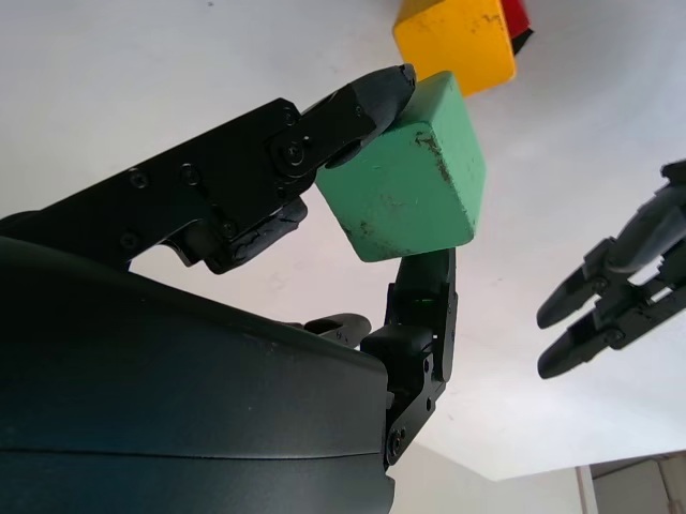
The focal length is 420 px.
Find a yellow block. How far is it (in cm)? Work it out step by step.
Pixel: (458, 36)
Opposite edges: (399, 48), (510, 48)
Size in pixels = 510 - 399 = 111 px
Actual size ~ 5.3 cm
Distance from the camera = focal length * actual size / size in pixels = 420 * 5.3 / 111 = 20.1 cm
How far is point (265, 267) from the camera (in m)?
0.515
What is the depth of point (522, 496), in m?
0.893
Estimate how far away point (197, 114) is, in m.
0.375
